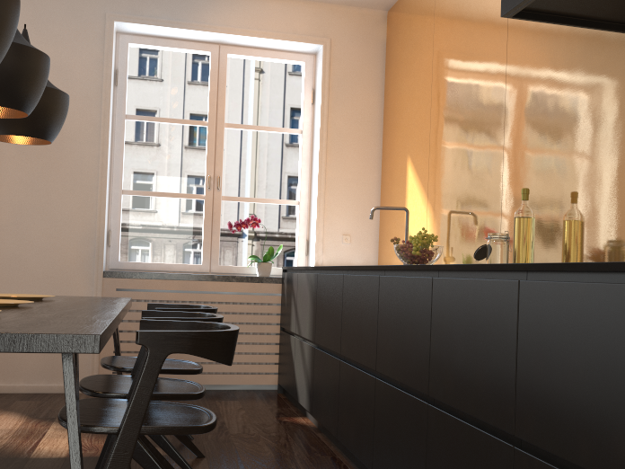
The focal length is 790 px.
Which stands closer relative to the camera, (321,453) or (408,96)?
(321,453)

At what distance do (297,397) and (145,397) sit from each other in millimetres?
2656

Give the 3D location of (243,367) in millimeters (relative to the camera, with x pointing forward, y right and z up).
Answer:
(5551, -476, -930)

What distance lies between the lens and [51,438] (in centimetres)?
391

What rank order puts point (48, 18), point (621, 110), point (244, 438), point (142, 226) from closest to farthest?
1. point (621, 110)
2. point (244, 438)
3. point (48, 18)
4. point (142, 226)

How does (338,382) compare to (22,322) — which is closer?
(22,322)

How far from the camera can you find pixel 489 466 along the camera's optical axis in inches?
79.1

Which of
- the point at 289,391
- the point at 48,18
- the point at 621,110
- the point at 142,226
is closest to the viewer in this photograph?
the point at 621,110

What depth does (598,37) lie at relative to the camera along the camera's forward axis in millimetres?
2920

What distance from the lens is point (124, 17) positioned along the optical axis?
216 inches

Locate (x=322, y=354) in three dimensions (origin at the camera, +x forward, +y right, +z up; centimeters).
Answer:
(412, 5, -62)

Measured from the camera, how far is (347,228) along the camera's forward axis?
574cm

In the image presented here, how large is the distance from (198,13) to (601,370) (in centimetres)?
466

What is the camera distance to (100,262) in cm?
540

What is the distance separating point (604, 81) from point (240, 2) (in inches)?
133

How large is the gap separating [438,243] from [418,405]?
6.66ft

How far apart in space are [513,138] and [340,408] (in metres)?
1.48

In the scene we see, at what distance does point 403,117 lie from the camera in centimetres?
533

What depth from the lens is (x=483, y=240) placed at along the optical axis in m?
3.88

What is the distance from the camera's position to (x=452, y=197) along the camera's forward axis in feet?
14.3

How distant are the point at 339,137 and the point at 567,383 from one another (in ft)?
13.9

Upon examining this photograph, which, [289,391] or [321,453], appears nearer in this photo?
[321,453]

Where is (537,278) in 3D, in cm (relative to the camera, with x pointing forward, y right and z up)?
(185, 53, -11)
